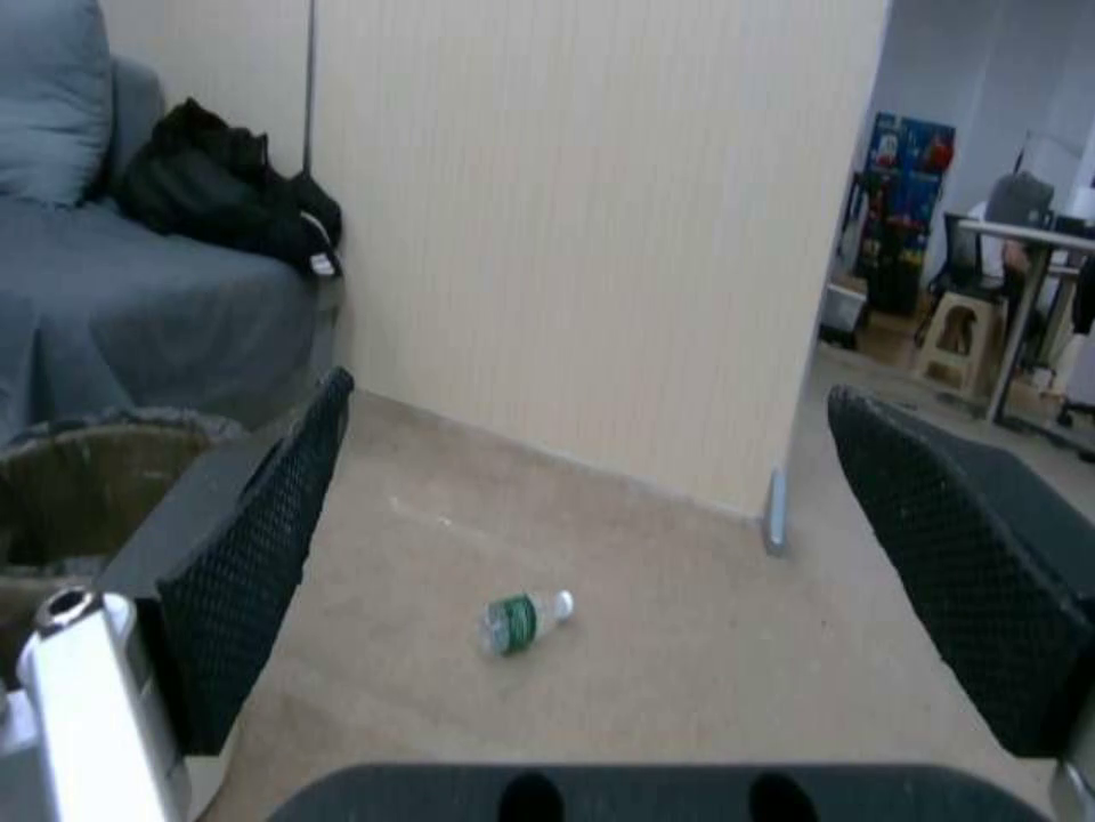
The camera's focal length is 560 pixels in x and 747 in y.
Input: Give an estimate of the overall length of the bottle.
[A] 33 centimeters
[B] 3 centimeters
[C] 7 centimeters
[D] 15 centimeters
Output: D
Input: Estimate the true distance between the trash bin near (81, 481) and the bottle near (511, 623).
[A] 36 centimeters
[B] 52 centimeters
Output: B
